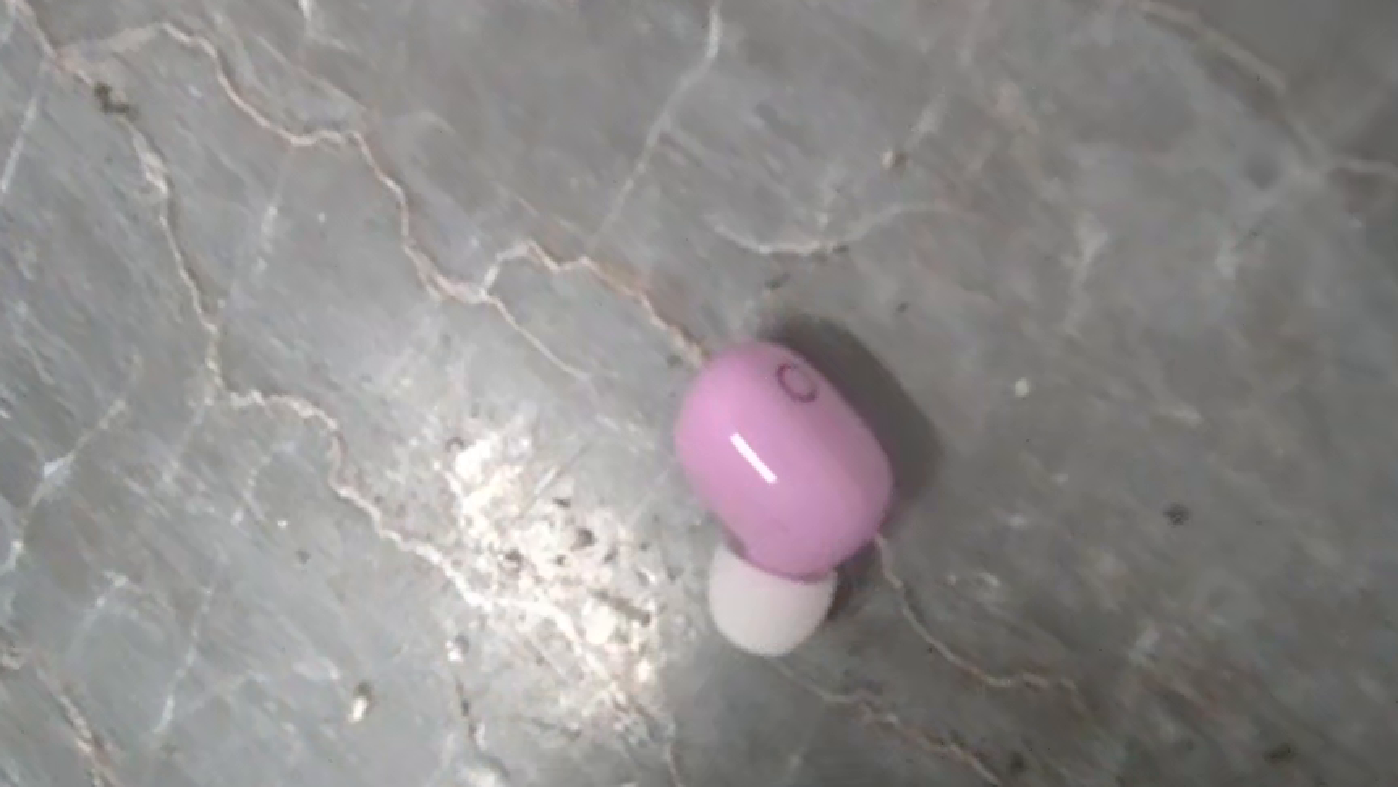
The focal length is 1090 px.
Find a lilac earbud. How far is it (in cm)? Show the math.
Position in the image: (787, 462)
Opposite edges: (759, 343), (819, 625)
Span in the image = sqrt((819 - 759)**2 + (625 - 343)**2) = 288 px
Physical span ~ 2.5 cm
Distance from the camera = focal length * physical span / span in the image = 1090 * 2.5 / 288 = 9.5 cm
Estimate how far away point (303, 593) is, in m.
0.12
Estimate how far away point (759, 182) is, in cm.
10.5
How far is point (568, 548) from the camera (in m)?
0.12
